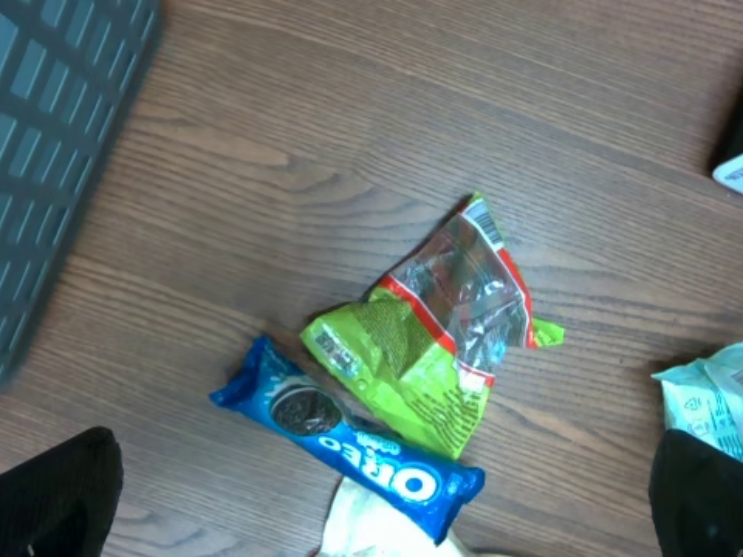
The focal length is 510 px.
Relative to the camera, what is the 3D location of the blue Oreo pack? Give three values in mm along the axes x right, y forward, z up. [31, 342, -138]
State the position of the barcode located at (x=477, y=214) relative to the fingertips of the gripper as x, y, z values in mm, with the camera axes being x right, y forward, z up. [71, 262, 80]
